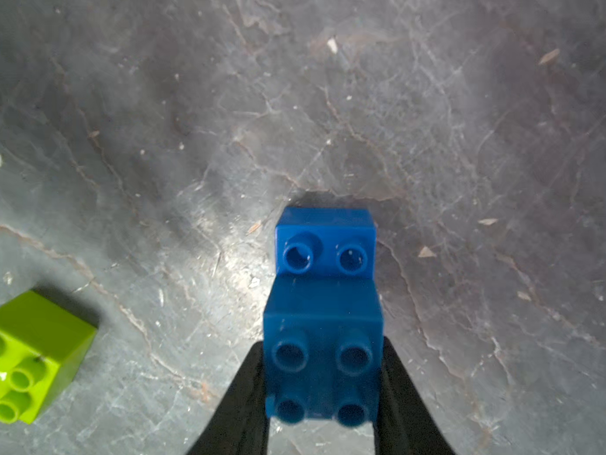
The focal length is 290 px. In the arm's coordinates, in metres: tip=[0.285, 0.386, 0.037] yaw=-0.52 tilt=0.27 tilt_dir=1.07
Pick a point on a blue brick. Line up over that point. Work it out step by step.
Blue brick: at (325, 239)
Going straight down, the gripper lands at: (319, 366)
Offset right in the picture ≈ 0.002 m
Offset up in the picture ≈ 0.039 m
Picture right, in the arm's axes = (cos(yaw), sin(yaw)) = (cos(-0.52), sin(-0.52)) = (0.868, -0.497)
Picture up, in the arm's axes = (-sin(yaw), cos(yaw)) = (0.497, 0.868)
Move = offset right * picture right + offset up * picture up = 0.002 * (0.868, -0.497) + 0.039 * (0.497, 0.868) = (0.021, 0.033) m
Target = tip + move = (0.285, 0.386) + (0.021, 0.033) = (0.306, 0.419) m
Distance to move = sqrt(0.021^2 + 0.033^2) = 0.039 m
Lined up already (within 0.02 m)? 0.039 >= 0.02, so no
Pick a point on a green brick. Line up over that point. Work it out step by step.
Green brick: at (28, 345)
Going straight down, the gripper lands at: (319, 366)
Offset right in the picture ≈ -0.107 m
Offset up in the picture ≈ -0.001 m
Picture right, in the arm's axes = (cos(yaw), sin(yaw)) = (cos(-0.52), sin(-0.52)) = (0.868, -0.497)
Picture up, in the arm's axes = (-sin(yaw), cos(yaw)) = (0.497, 0.868)
Move = offset right * picture right + offset up * picture up = -0.107 * (0.868, -0.497) + (-0.001) * (0.497, 0.868) = (-0.093, 0.052) m
Target = tip + move = (0.285, 0.386) + (-0.093, 0.052) = (0.192, 0.438) m
Distance to move = sqrt((-0.093)^2 + 0.052^2) = 0.107 m
Lined up already (within 0.02 m)? 0.107 >= 0.02, so no
